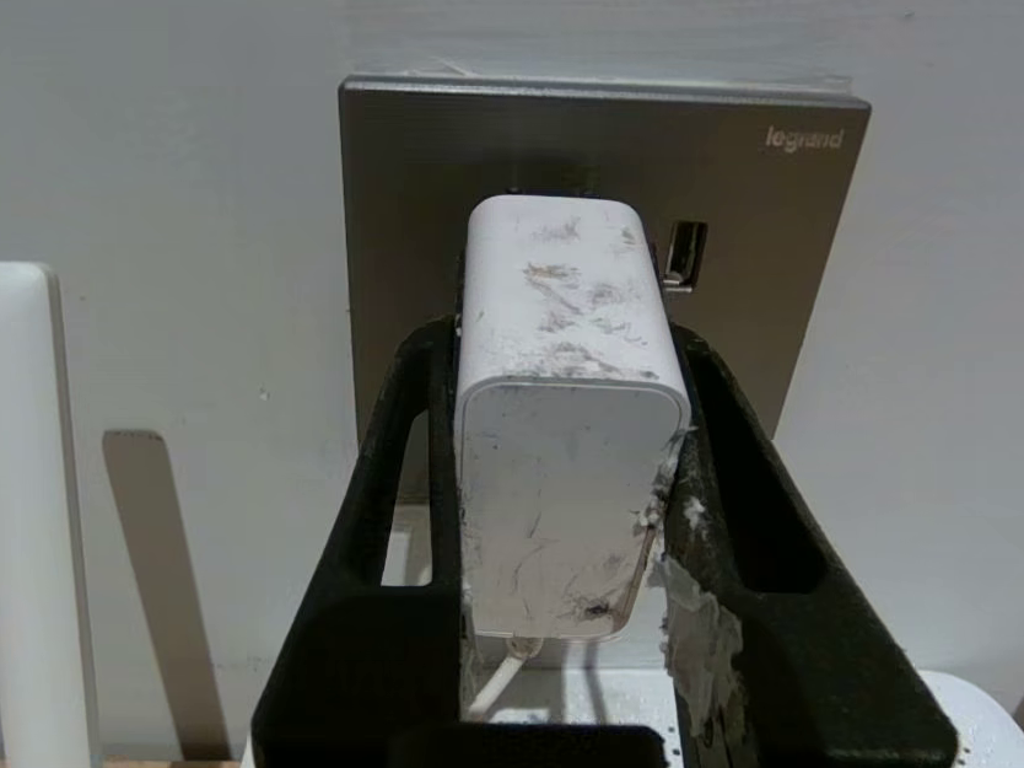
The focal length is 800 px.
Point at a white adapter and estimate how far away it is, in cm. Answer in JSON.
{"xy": [571, 420], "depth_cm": 9.7}
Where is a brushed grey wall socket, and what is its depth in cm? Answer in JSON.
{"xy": [776, 237], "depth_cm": 14.1}
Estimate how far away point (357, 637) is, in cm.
7.4
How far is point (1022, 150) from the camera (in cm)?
14.1
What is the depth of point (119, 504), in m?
0.177
